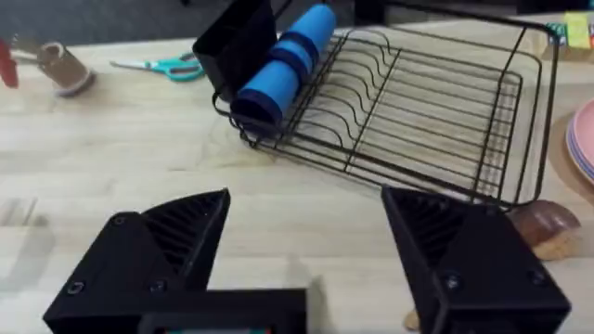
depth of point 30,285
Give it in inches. Roughly 17.5 inches
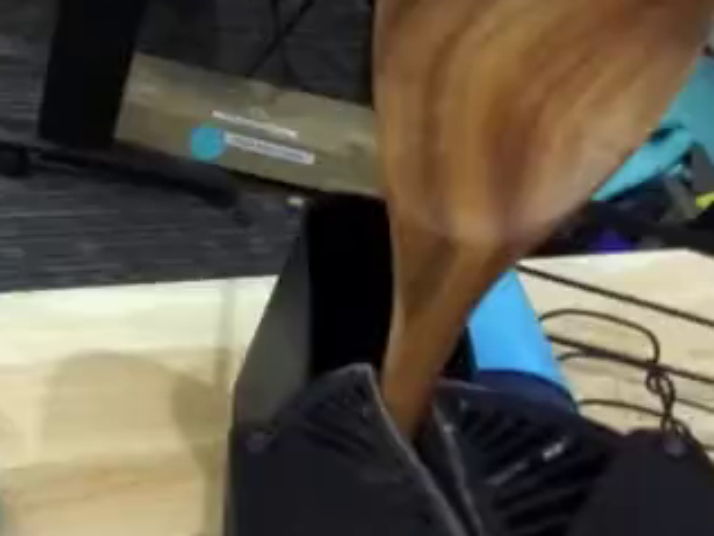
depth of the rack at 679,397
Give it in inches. Roughly 19.6 inches
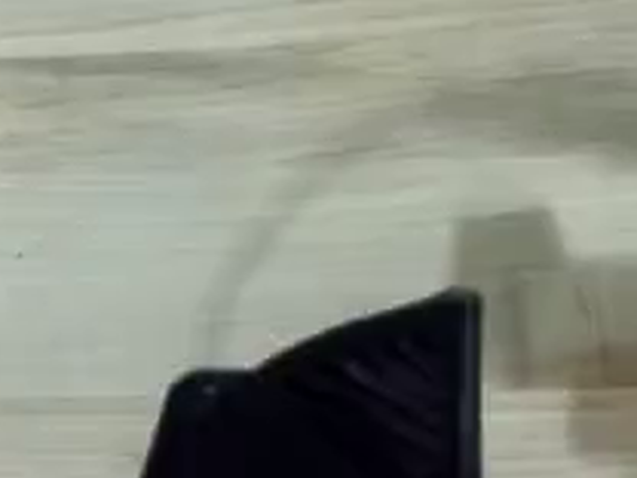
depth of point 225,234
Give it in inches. Roughly 18.0 inches
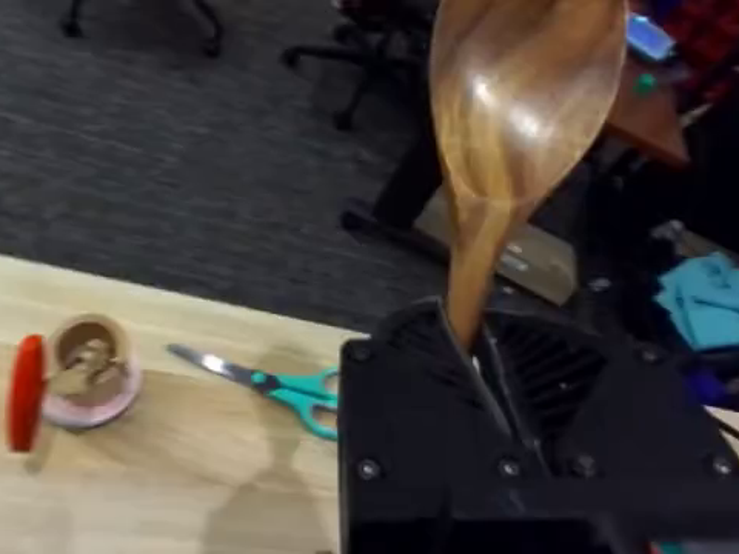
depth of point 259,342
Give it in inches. Roughly 21.8 inches
